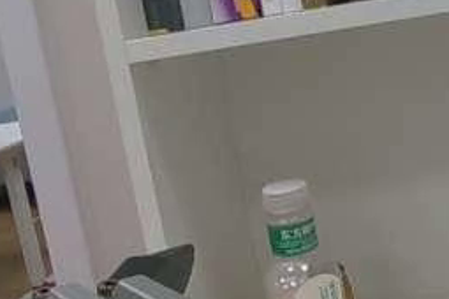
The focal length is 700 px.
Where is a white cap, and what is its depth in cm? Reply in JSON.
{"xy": [286, 196], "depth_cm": 57.8}
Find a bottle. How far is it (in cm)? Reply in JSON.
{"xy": [305, 287], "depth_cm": 57.2}
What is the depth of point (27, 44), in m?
0.818
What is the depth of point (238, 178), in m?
0.796
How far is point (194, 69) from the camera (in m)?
0.697
